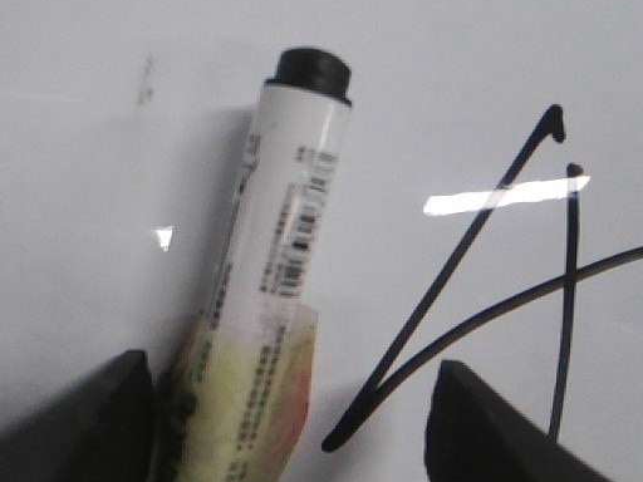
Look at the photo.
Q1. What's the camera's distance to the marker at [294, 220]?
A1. 3.8 in

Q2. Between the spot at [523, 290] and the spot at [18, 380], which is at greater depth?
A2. The spot at [523, 290]

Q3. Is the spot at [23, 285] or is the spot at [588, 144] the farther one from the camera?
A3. The spot at [588, 144]

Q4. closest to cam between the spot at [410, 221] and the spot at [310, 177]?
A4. The spot at [310, 177]

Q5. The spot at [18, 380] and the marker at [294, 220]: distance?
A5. 2.2 in

